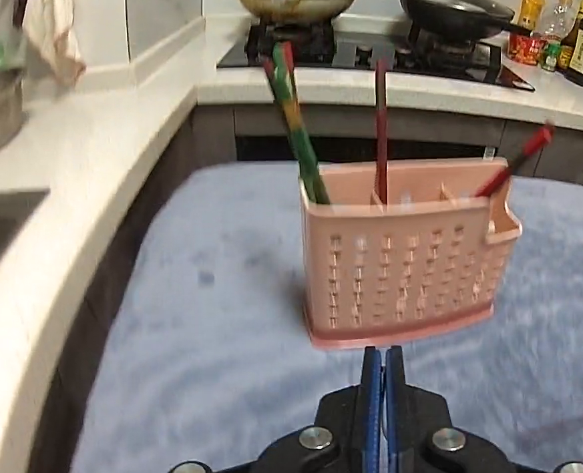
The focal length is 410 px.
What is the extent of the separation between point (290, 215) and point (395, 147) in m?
0.452

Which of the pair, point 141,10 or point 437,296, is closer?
point 437,296

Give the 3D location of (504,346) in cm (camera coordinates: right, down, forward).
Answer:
(19.5, 10.4, 33.6)

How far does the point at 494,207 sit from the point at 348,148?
565mm

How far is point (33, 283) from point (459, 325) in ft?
1.417

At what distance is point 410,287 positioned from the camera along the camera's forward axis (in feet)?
1.054

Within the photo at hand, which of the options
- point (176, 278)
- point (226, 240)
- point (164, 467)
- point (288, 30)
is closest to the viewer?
point (164, 467)

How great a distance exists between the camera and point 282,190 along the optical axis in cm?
57.1

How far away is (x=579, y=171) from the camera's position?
86.3 centimetres

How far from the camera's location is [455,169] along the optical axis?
333mm

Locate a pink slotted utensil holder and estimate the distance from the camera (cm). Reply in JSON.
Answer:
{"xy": [407, 261], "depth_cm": 30.4}

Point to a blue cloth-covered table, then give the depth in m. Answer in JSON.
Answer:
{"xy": [224, 385], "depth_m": 0.330}

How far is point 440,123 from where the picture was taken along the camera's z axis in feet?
2.711

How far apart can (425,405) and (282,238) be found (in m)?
0.400

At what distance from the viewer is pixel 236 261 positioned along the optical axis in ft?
1.492

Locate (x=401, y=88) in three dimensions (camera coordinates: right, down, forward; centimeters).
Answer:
(21.4, -30.7, 78.3)

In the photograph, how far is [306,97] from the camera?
798 mm

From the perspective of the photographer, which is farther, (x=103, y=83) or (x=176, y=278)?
(x=103, y=83)

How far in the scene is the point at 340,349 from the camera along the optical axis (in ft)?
1.166
